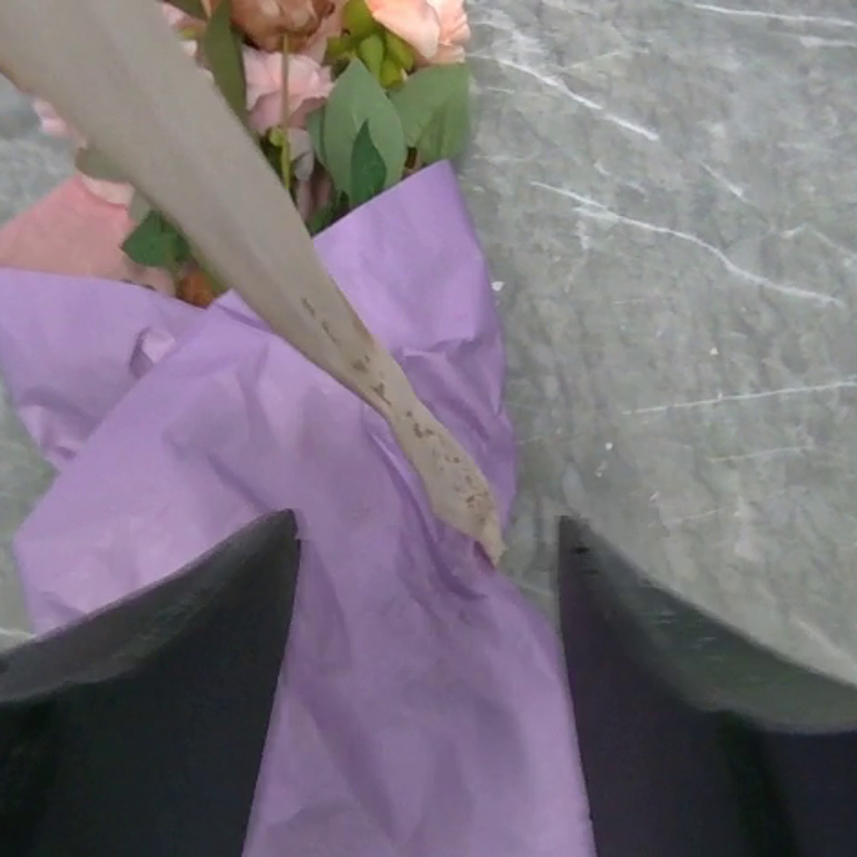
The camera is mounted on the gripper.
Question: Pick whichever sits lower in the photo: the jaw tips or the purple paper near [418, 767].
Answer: the purple paper near [418, 767]

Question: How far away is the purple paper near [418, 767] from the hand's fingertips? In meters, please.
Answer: 0.070 m

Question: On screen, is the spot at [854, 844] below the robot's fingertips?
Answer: yes

